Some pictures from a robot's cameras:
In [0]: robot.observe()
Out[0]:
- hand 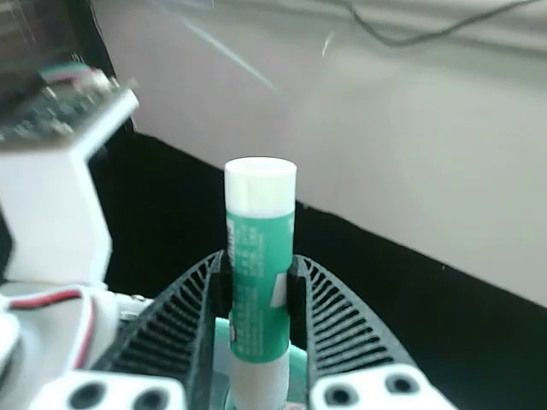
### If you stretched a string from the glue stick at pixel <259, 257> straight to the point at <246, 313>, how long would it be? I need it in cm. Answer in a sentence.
Between the glue stick at pixel <259, 257> and the point at <246, 313>, the distance is 2.1 cm.

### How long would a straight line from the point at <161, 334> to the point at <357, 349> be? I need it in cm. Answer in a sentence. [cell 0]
The estimated distance from the point at <357, 349> to the point at <161, 334> is 4.7 cm.

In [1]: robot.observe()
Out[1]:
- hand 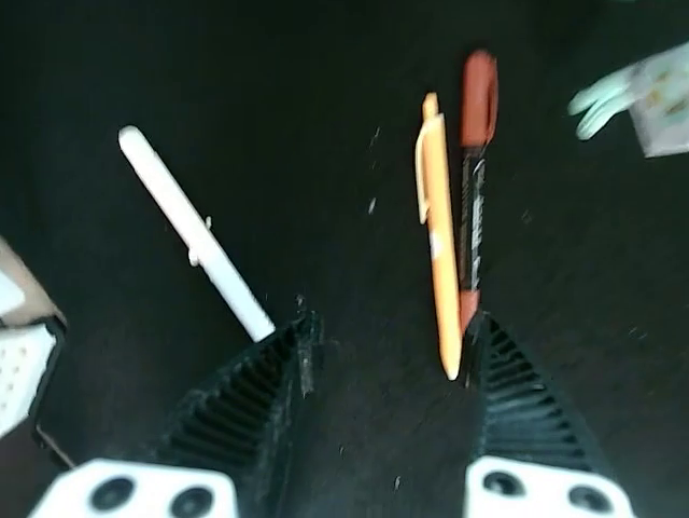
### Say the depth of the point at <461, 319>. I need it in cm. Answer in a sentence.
Relative to the camera, the point at <461, 319> sits at a depth of 27.6 cm.

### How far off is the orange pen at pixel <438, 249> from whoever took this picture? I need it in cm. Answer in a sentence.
The image puts the orange pen at pixel <438, 249> at a depth of 26.7 cm.

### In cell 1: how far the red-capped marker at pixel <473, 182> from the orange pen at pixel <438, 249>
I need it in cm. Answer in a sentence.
The red-capped marker at pixel <473, 182> and the orange pen at pixel <438, 249> are 4.1 cm apart.

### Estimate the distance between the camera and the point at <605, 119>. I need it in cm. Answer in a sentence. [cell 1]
Looking through the camera, the point at <605, 119> is about 26.6 cm away.

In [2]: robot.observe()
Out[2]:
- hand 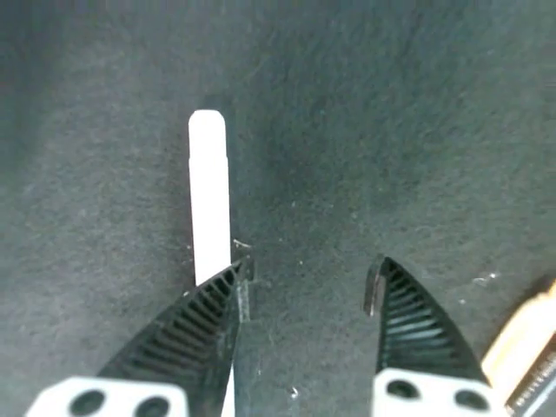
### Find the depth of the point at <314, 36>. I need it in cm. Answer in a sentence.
Looking through the camera, the point at <314, 36> is about 14.3 cm away.

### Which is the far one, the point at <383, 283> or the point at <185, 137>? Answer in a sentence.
Comparing the point at <383, 283> with the point at <185, 137>, the object at greater depth is the point at <185, 137>.

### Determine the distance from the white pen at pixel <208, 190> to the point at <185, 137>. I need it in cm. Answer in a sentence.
Going straight from the white pen at pixel <208, 190> to the point at <185, 137> covers 2.2 cm.

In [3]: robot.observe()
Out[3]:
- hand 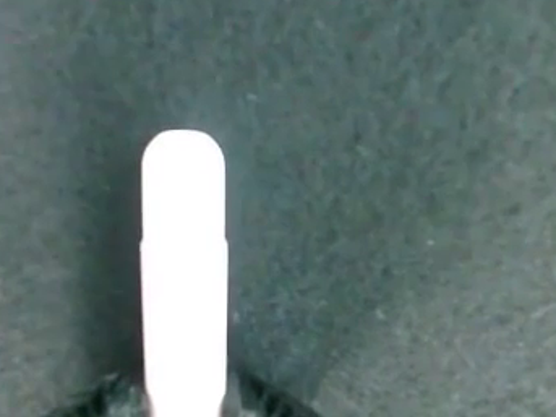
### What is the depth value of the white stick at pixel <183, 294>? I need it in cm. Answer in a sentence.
Measured from the camera, the white stick at pixel <183, 294> is 12.4 cm away.

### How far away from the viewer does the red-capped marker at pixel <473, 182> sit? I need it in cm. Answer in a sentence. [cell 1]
The distance between the lens and the red-capped marker at pixel <473, 182> is 26.6 cm.

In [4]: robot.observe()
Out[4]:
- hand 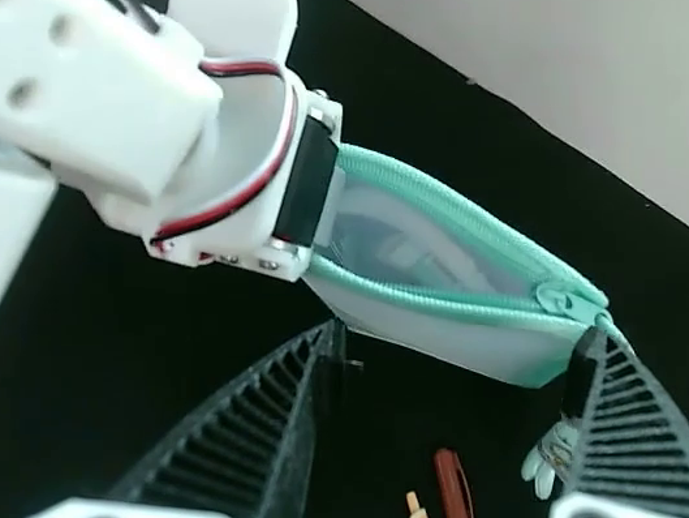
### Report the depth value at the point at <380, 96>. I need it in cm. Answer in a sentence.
Looking through the camera, the point at <380, 96> is about 54.0 cm away.

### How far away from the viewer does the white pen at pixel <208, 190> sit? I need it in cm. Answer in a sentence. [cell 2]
The depth at the white pen at pixel <208, 190> is 15.5 cm.

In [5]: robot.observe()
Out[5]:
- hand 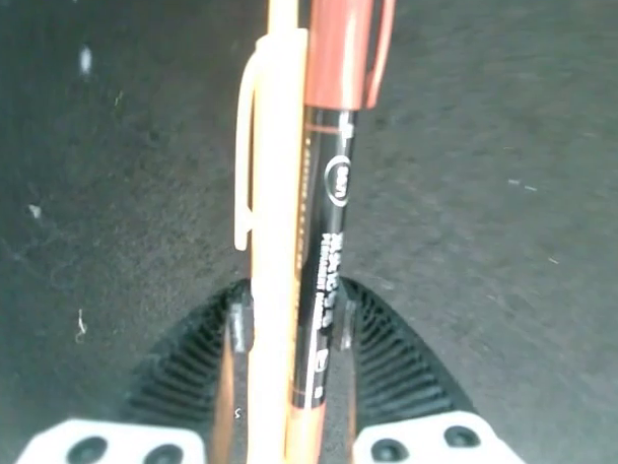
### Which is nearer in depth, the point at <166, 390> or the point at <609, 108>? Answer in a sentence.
When the point at <166, 390> and the point at <609, 108> are compared by distance to the camera, the closer is the point at <166, 390>.

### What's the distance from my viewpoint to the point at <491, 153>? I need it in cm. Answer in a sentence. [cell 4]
The point at <491, 153> is at a depth of 50.3 cm.

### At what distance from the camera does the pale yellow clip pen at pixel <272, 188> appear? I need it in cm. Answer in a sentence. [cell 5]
In camera coordinates, the pale yellow clip pen at pixel <272, 188> has a depth of 11.7 cm.

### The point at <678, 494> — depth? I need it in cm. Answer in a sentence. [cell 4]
From the lens, the point at <678, 494> is about 8.2 cm away.

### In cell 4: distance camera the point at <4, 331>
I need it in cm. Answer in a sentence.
The point at <4, 331> has a depth from the camera of 40.6 cm.

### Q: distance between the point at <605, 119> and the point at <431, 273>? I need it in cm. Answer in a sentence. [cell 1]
The vector from the point at <605, 119> to the point at <431, 273> has a length of 12.5 cm.

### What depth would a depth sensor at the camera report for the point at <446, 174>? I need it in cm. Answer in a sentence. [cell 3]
The camera sees the point at <446, 174> at a depth of 13.1 cm.

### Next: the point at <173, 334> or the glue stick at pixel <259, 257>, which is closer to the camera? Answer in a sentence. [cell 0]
Between the point at <173, 334> and the glue stick at pixel <259, 257>, the one that comes first in depth is the point at <173, 334>.

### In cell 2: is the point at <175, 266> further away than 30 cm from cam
no

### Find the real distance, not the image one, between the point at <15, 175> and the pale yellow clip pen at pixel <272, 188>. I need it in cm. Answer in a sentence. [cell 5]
Measured in 3D, the distance from the point at <15, 175> to the pale yellow clip pen at pixel <272, 188> is 12.4 cm.

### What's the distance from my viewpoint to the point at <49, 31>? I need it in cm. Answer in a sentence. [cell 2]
Judging by eye, the point at <49, 31> is 13.4 cm from the camera.

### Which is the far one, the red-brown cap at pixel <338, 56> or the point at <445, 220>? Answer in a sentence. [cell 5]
Looking at the red-brown cap at pixel <338, 56> and the point at <445, 220>, the one further back is the point at <445, 220>.

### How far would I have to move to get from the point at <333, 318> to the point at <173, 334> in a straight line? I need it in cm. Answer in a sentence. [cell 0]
The point at <173, 334> lies at a distance from the point at <333, 318> of about 4.0 cm.

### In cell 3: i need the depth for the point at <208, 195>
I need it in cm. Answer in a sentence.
The camera sees the point at <208, 195> at a depth of 12.5 cm.

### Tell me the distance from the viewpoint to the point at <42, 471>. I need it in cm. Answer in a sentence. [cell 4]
The distance from the camera to the point at <42, 471> is 35.7 cm.

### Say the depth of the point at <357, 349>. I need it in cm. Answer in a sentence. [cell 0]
The depth of the point at <357, 349> is 8.8 cm.

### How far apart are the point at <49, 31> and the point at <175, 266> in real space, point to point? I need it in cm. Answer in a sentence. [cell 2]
The real-world distance between the point at <49, 31> and the point at <175, 266> is approximately 9.6 cm.

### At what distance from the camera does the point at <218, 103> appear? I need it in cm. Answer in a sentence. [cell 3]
The estimated depth of the point at <218, 103> from the camera is 12.4 cm.

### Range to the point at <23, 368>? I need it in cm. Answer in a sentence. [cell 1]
The camera sees the point at <23, 368> at a depth of 25.8 cm.

